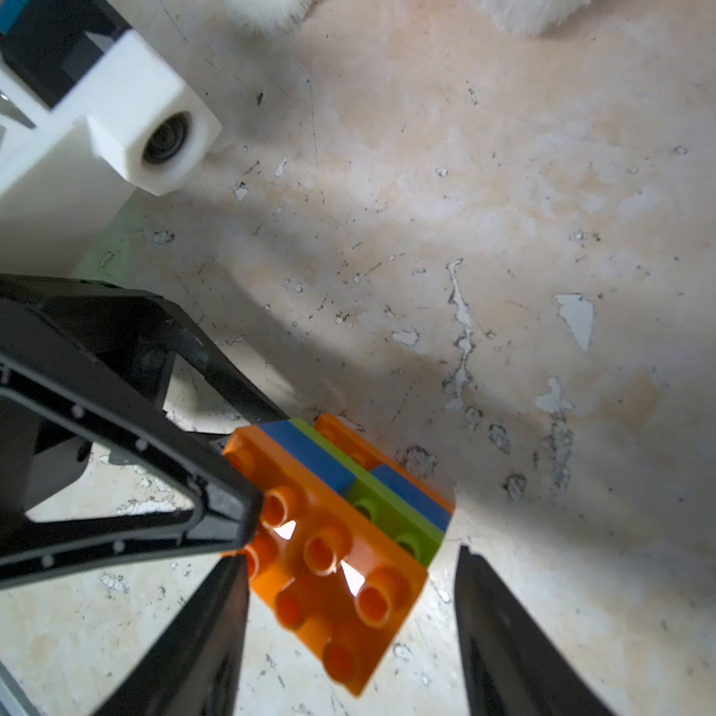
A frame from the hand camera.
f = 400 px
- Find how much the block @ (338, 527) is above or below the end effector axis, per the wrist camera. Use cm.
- 0.7 centimeters up
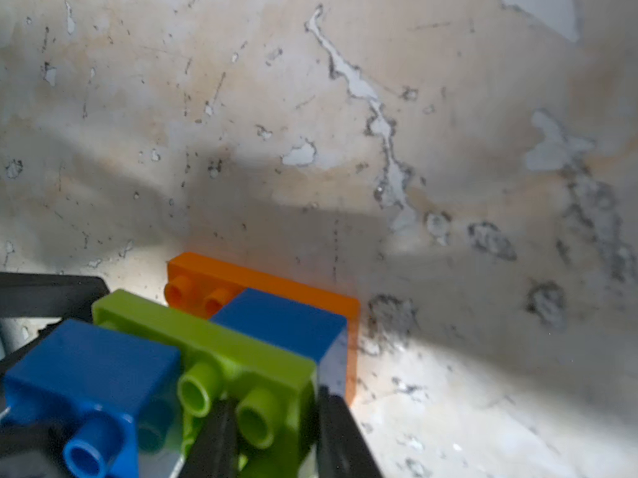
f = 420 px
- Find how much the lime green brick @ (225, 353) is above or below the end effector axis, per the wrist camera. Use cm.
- 1.9 centimeters up
